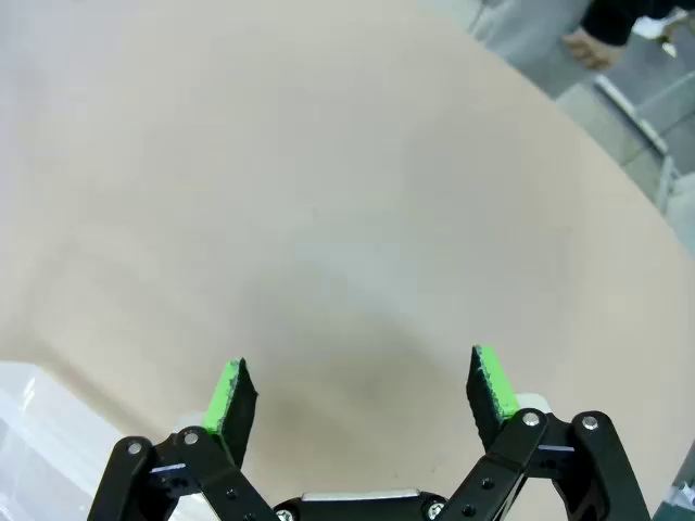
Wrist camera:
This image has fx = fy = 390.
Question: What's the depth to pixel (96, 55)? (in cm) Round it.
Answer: 24 cm

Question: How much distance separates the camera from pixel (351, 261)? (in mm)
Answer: 250 mm

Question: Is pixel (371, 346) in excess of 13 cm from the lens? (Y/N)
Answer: Y

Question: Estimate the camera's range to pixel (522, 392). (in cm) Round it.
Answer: 25 cm

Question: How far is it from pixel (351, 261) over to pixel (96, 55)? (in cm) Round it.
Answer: 27 cm

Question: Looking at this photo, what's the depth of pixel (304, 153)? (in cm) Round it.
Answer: 25 cm

